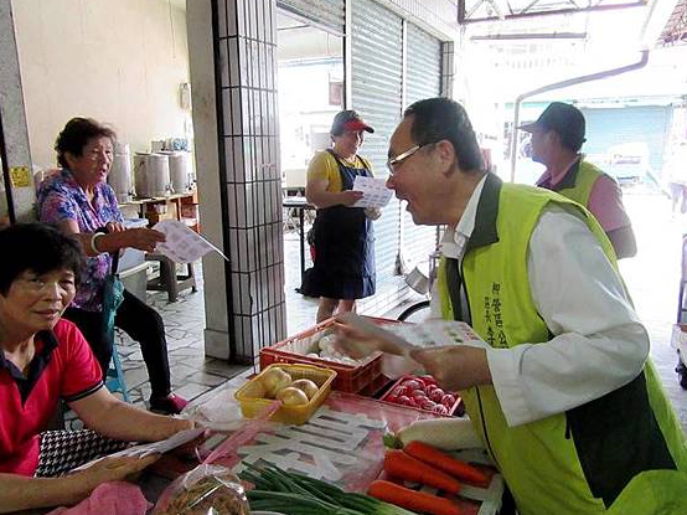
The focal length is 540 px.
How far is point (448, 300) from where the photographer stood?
4.62 ft

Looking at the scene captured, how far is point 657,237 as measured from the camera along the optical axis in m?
9.90

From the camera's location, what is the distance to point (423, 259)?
7.13 meters

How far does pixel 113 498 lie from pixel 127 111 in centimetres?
745

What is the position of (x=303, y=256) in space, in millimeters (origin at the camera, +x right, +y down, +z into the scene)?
(-457, -14, 6150)

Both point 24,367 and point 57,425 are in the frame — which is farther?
point 57,425

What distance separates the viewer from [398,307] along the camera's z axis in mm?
6062

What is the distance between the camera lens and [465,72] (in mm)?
8300

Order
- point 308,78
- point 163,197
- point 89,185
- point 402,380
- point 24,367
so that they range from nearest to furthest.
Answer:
point 24,367 → point 402,380 → point 89,185 → point 163,197 → point 308,78

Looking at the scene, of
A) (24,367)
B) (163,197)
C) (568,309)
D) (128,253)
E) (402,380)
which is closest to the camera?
(568,309)

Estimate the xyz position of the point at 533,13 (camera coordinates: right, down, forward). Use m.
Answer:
(2.58, -3.31, 7.41)

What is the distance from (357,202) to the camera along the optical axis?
361 cm

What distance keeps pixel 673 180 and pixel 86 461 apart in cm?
1247

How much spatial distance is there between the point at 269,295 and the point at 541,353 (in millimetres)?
3014

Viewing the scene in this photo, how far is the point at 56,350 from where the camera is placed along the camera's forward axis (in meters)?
1.65

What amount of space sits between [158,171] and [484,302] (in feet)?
20.5

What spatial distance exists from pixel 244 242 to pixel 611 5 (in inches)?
227

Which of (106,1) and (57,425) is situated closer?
(57,425)

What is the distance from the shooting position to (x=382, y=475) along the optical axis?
51.7 inches

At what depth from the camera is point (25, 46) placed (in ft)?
19.9

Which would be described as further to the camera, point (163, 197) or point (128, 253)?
point (163, 197)

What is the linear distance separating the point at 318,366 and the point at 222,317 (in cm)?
207

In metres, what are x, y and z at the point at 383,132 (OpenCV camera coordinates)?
(0.42, -1.29, 5.63)
